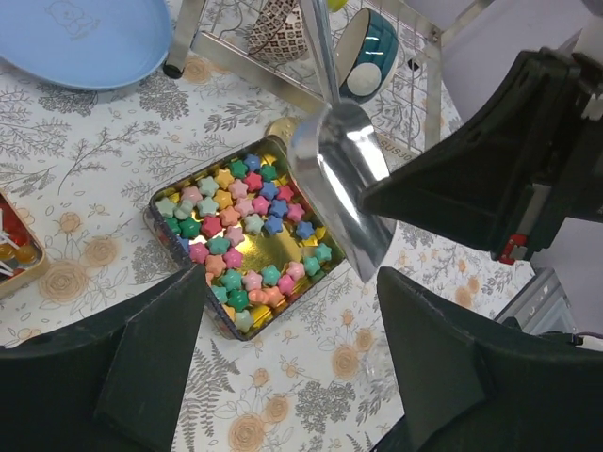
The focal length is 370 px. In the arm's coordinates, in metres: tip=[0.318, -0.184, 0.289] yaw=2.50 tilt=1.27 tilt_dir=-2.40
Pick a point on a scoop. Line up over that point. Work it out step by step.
Scoop: pixel (344, 184)
Where the gripper would land: (157, 323)
Offset right in the image ≈ 0.044 m
Offset up in the image ≈ 0.059 m
Image right, in the arm's axes = (cos(yaw), sin(yaw)) = (cos(2.50), sin(2.50)) = (-0.801, 0.598)
Image up, in the arm's axes = (-sin(yaw), cos(yaw)) = (-0.598, -0.801)
Move = offset right * image right + offset up * image up = 0.044 * (-0.801, 0.598) + 0.059 * (-0.598, -0.801) = (-0.071, -0.021) m
Goal = tip + move = (0.318, -0.184) + (-0.071, -0.021) = (0.247, -0.205) m
Length of the move = sqrt((-0.071)^2 + (-0.021)^2) = 0.074 m
Lined up before moving (within 0.02 m)? 0.074 >= 0.02, so no
